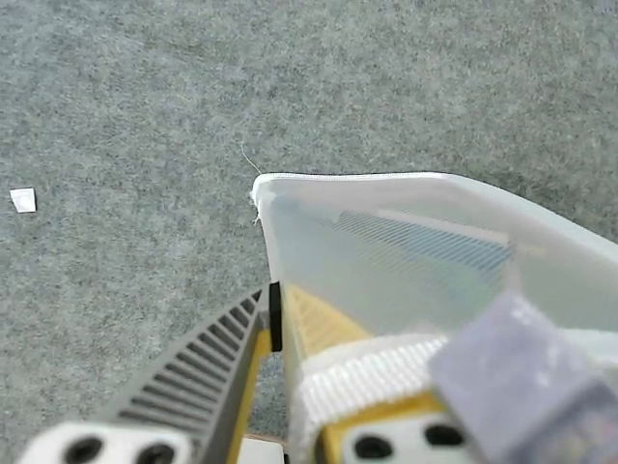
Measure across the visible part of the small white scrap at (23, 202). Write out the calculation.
Actual span ≈ 1.5 cm
Opposite edges: (22, 188), (25, 213)
Span in the image = √((25 - 22)² + (213 - 188)²) = 25 px
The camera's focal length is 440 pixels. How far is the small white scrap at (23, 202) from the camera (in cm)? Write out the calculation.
Depth = focal length · actual span / span in the image = 440 · 1.5 / 25 = 26.4 cm
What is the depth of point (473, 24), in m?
0.296
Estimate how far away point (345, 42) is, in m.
0.287
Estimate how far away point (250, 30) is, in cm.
28.1
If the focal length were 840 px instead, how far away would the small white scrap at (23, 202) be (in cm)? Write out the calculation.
Depth = focal length · actual span / span in the image = 840 · 1.5 / 25 = 50.4 cm
